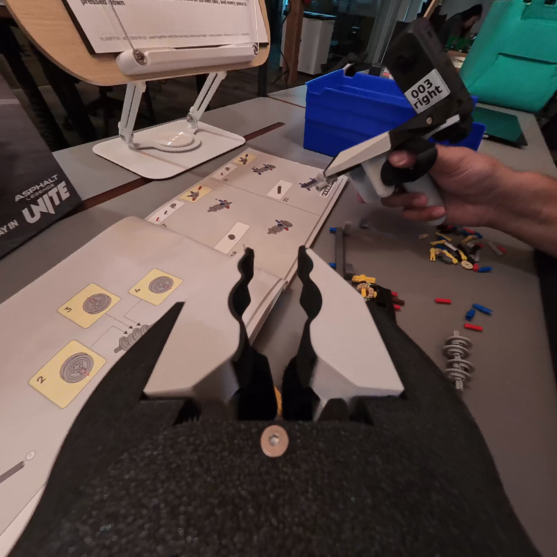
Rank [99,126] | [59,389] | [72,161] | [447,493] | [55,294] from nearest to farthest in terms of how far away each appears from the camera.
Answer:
[447,493]
[59,389]
[55,294]
[72,161]
[99,126]

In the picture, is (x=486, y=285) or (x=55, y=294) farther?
(x=486, y=285)

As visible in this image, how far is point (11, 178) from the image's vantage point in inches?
8.59

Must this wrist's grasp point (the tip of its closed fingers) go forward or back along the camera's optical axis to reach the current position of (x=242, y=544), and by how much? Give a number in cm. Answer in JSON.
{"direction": "back", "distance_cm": 11.5}

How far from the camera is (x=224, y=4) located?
312mm

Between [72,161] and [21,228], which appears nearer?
[21,228]

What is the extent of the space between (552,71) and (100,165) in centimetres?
142.3

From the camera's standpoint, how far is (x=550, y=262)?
0.282 m

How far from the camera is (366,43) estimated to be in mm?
4816

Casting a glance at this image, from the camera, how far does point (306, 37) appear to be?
3.979 m

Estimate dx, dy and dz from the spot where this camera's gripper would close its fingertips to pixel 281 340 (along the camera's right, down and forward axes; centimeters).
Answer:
(0.3, 6.8, 4.8)

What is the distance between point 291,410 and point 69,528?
14.3 cm

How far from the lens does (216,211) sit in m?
0.299

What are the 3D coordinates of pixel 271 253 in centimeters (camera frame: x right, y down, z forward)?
(-0.8, -2.8, 26.1)

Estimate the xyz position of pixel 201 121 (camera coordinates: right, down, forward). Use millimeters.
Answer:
(-170, -345, 514)

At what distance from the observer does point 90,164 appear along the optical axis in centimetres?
35.7

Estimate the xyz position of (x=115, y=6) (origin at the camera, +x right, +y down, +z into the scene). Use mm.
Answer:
(-159, -265, 227)

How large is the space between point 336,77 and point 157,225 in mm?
501

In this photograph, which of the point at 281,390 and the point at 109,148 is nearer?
the point at 281,390

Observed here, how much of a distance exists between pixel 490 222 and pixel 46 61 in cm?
212.3

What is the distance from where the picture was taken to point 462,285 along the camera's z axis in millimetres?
263

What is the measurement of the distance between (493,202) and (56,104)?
319.9 cm

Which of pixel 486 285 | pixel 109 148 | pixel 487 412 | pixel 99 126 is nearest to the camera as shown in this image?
pixel 487 412

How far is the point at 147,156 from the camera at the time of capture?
380 mm

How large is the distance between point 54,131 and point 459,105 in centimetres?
193.6

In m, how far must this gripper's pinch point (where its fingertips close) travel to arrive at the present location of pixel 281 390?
0.102

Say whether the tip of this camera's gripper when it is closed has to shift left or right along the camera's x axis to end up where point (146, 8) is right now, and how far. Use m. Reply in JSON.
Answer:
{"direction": "left", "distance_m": 0.139}
